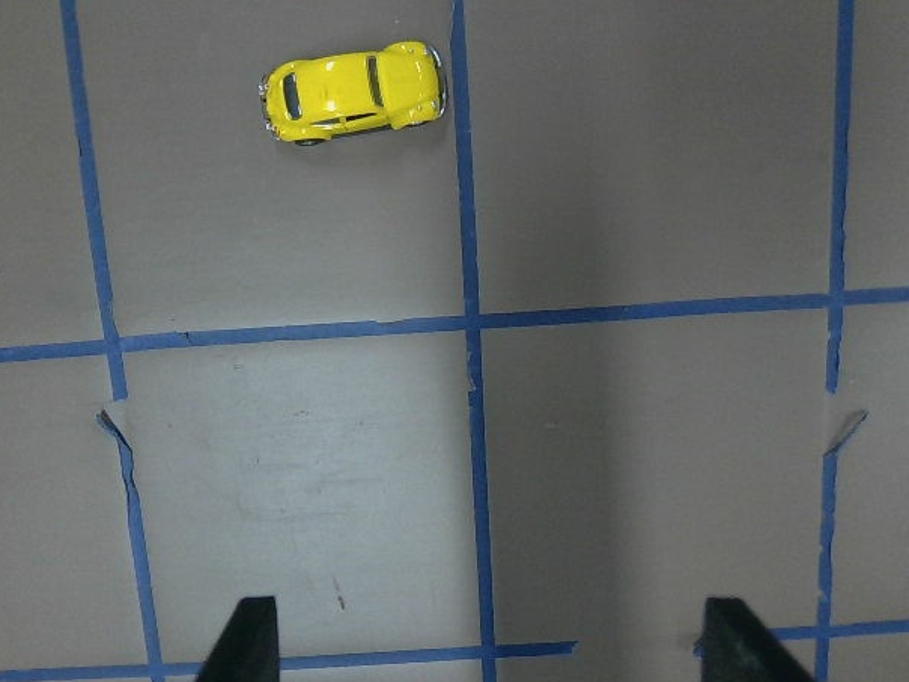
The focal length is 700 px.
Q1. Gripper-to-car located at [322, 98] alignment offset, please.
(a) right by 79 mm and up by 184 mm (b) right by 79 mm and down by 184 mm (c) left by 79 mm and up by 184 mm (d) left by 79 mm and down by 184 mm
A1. (c)

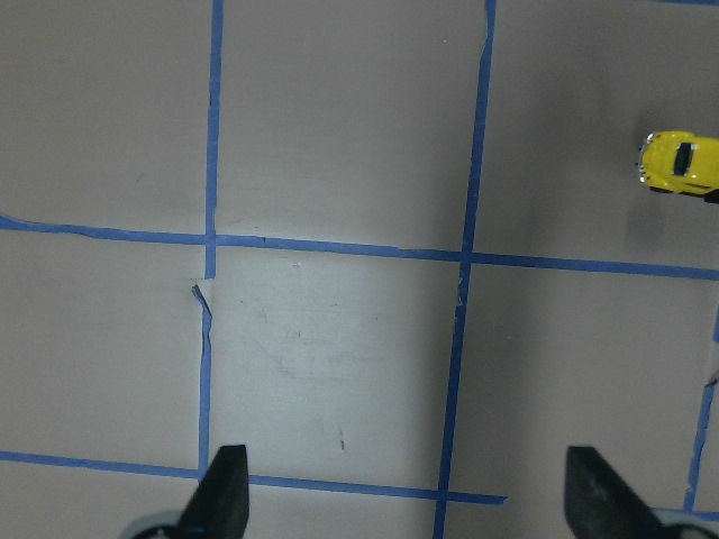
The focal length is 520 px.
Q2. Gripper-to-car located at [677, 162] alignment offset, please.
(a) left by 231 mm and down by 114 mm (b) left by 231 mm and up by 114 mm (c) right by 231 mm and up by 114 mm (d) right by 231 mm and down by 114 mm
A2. (c)

